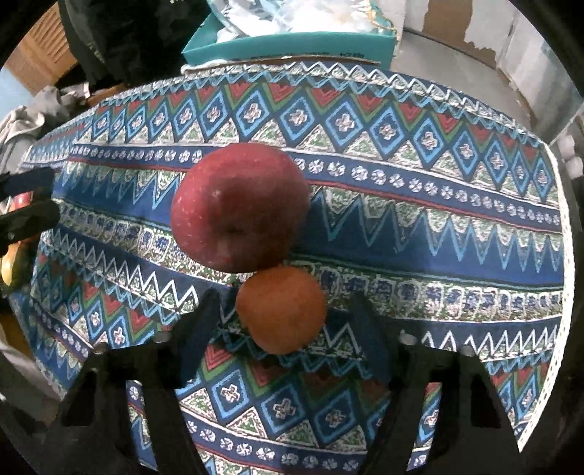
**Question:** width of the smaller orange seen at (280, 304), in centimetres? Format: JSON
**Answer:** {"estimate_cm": 4.1}

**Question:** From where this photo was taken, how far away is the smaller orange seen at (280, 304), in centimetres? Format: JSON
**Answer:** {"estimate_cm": 9.9}

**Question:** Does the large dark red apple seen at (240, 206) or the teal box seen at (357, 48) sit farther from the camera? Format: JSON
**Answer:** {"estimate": "teal box"}

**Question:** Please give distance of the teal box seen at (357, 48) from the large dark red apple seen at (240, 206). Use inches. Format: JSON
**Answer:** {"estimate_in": 13.4}

